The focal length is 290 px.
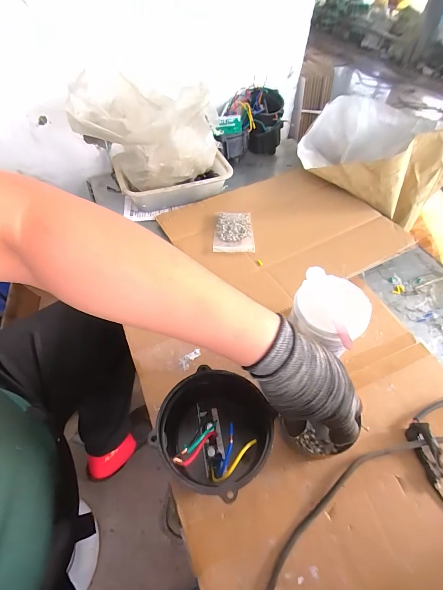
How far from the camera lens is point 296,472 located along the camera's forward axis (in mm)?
354

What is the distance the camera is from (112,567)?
0.70 meters

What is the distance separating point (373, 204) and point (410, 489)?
56.3 cm

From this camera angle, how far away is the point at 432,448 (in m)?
0.36

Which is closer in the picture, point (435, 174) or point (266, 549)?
point (266, 549)

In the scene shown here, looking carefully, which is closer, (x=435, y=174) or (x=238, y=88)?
(x=435, y=174)

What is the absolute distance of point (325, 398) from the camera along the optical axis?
0.924 feet

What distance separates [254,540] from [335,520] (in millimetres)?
96

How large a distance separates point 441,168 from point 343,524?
706mm

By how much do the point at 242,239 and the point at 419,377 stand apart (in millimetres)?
376

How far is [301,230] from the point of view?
607 mm

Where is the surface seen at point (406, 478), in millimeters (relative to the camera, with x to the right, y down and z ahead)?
(230, 228, 358)

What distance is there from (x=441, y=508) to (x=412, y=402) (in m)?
0.12

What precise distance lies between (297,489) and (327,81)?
3.351 ft

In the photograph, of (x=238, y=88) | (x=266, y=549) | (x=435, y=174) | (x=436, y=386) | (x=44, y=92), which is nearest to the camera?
(x=266, y=549)

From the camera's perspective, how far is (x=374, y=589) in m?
0.29

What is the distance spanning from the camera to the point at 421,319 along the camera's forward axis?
19.94 inches

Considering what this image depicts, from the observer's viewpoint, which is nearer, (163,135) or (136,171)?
(163,135)

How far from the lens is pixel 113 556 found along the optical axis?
0.71 meters

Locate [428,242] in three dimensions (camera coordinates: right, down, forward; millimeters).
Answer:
(603, -151, 857)

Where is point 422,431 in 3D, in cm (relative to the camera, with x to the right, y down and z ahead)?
(25.9, 17.5, 37.3)

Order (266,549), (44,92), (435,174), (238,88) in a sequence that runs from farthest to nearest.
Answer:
(238,88) > (435,174) > (44,92) > (266,549)

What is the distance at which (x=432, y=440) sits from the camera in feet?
1.20
